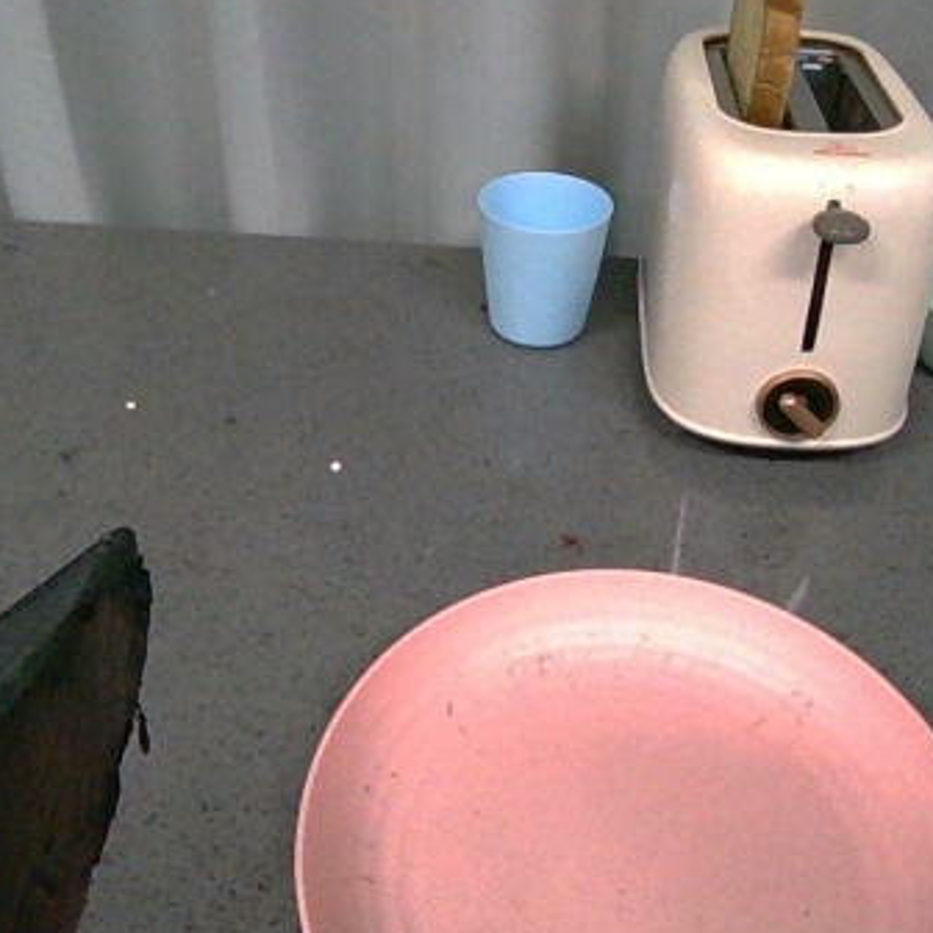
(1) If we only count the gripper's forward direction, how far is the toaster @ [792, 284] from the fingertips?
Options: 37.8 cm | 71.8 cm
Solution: 37.8 cm
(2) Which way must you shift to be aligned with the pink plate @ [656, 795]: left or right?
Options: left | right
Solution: right
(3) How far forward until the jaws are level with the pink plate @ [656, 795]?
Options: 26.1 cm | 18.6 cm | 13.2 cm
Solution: 18.6 cm
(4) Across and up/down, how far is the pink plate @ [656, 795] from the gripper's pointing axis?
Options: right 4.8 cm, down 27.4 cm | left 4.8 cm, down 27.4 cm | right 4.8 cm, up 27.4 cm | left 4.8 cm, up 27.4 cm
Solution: right 4.8 cm, down 27.4 cm
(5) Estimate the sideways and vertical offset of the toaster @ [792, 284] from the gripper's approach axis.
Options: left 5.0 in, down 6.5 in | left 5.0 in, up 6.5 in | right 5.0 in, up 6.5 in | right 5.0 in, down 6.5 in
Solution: right 5.0 in, down 6.5 in
